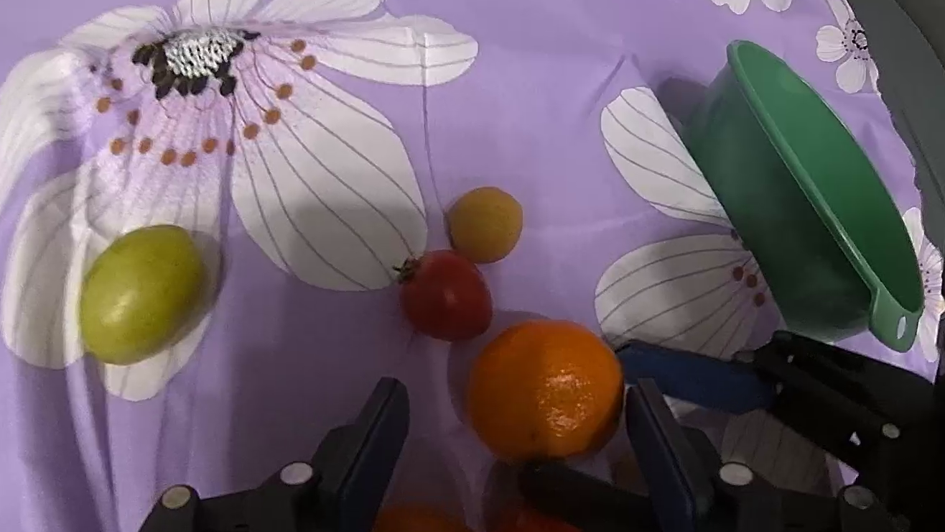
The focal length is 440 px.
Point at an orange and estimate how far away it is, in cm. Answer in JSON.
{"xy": [544, 388], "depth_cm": 11.3}
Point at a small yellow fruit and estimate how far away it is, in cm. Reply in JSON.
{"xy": [485, 223], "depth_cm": 15.4}
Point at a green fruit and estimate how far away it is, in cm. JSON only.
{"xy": [161, 271], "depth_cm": 8.7}
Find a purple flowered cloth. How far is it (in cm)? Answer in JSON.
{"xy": [273, 31], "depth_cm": 13.6}
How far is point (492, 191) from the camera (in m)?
0.16
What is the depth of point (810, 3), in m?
0.54
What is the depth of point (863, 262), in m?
0.15
